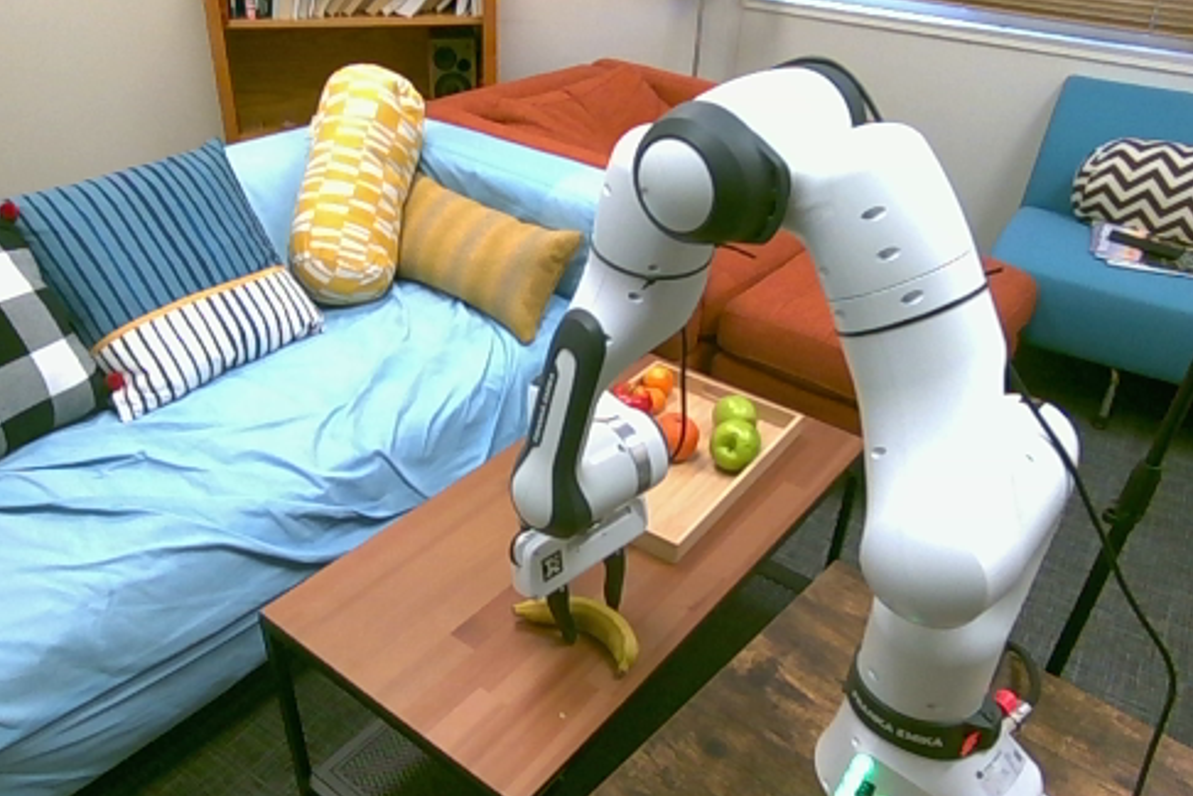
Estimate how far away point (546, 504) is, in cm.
96.4
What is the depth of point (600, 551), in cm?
117.7
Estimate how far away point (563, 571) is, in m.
1.14
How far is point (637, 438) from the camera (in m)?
1.01
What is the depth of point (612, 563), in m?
1.22
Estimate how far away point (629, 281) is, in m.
0.85
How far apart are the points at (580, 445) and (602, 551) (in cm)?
29.2
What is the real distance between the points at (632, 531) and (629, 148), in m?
0.54
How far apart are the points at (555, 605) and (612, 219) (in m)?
0.51
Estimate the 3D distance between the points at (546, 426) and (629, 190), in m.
0.24
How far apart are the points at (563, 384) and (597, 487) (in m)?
0.12
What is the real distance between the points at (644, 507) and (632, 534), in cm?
3.7
